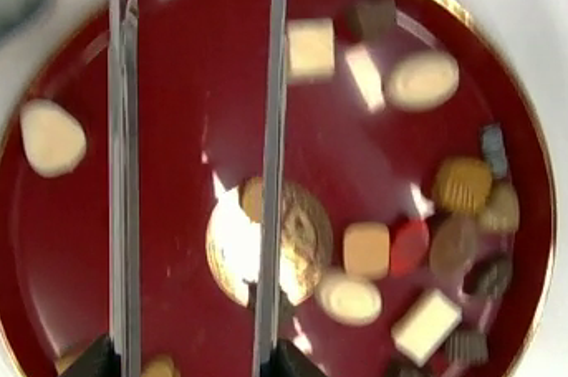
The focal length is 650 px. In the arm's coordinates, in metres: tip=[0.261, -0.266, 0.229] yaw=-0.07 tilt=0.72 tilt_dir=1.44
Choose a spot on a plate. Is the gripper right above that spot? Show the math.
Plate: at (365, 157)
Where the gripper would land: (175, 245)
Error right in the image ≈ 0.104 m
Error up in the image ≈ 0.047 m
Image right, in the arm's axes = (cos(yaw), sin(yaw)) = (cos(-0.07), sin(-0.07)) = (0.998, -0.070)
Image up, in the arm's axes = (-sin(yaw), cos(yaw)) = (0.070, 0.998)
Move = error right × image right + error up × image up = 0.104 × (0.998, -0.070) + 0.047 × (0.070, 0.998) = (0.107, 0.040) m
Target = tip + move = (0.261, -0.266) + (0.107, 0.040) = (0.368, -0.226) m
Distance to move = √(0.107² + 0.040²) = 0.114 m
Lined up (within 0.02 m)? 0.114 ≥ 0.02, so no
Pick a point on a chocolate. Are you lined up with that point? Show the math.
Chocolate: at (461, 186)
Where the gripper would land: (175, 245)
Error right in the image ≈ 0.151 m
Error up in the image ≈ 0.034 m
Image right, in the arm's axes = (cos(yaw), sin(yaw)) = (cos(-0.07), sin(-0.07)) = (0.998, -0.070)
Image up, in the arm's axes = (-sin(yaw), cos(yaw)) = (0.070, 0.998)
Move = error right × image right + error up × image up = 0.151 × (0.998, -0.070) + 0.034 × (0.070, 0.998) = (0.153, 0.023) m
Target = tip + move = (0.261, -0.266) + (0.153, 0.023) = (0.414, -0.243) m
Distance to move = √(0.153² + 0.023²) = 0.155 m
Lined up (within 0.02 m)? 0.155 ≥ 0.02, so no
